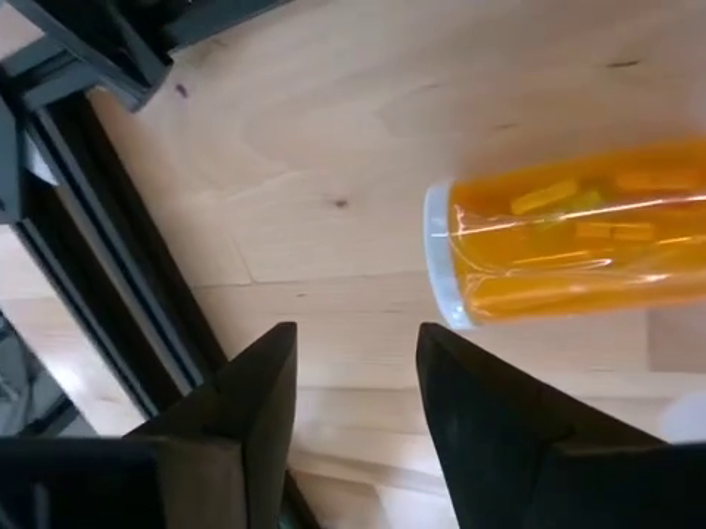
Prompt: Give me the depth of the spot at pixel (x=552, y=56). [inches]
Response: 5.5 inches

Prompt: Give me the depth of the spot at pixel (x=619, y=400). [inches]
Response: 7.6 inches

Prompt: Give me the depth of the spot at pixel (x=631, y=348). [inches]
Response: 7.1 inches

Prompt: Give me the depth of the spot at pixel (x=621, y=294). [inches]
Response: 5.1 inches

Prompt: Give me the depth of the spot at pixel (x=406, y=31). [inches]
Response: 5.8 inches

Prompt: Give me the depth of the spot at pixel (x=502, y=278). [inches]
Response: 5.1 inches

Prompt: What's the distance from my viewpoint to the spot at pixel (x=366, y=287) in inches?
Response: 8.1 inches

Prompt: Give the 3D distance separating the spot at pixel (x=406, y=31) and the spot at pixel (x=366, y=287). [inches]
Response: 4.0 inches

